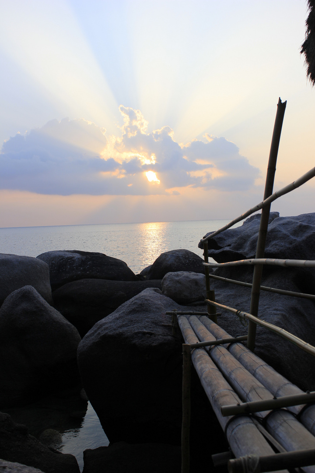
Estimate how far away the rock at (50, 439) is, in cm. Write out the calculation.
Edges: (41, 433), (61, 444)
Actual size ~ 29.9 cm
Apparent size = sqrt((61 - 41)**2 + (444 - 433)**2) = 23 px
Focal length ~ 300 px
Depth = focal length * actual size / apparent size = 300 * 29.9 / 23 = 390.0 cm
